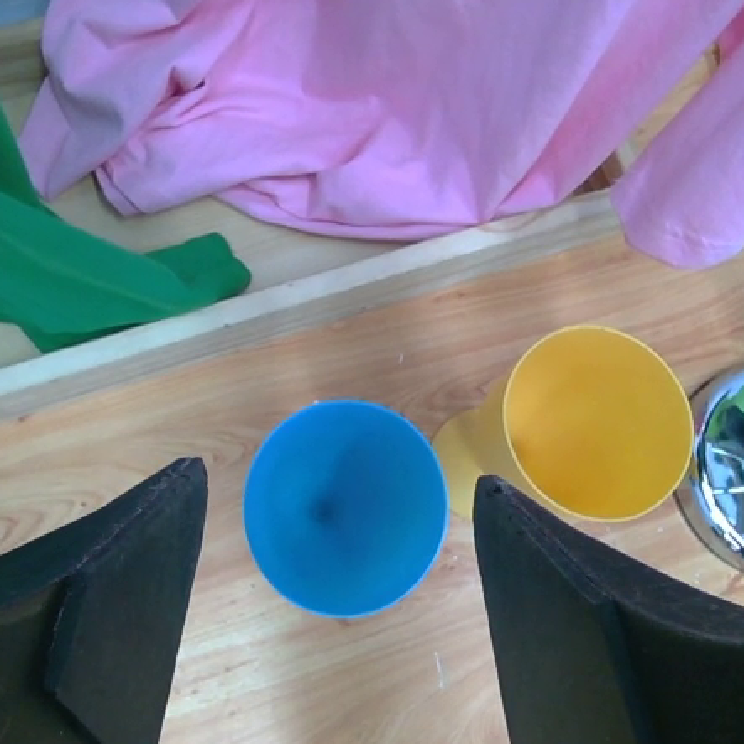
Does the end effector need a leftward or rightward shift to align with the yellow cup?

Right.

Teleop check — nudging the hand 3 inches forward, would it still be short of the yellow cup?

Yes.

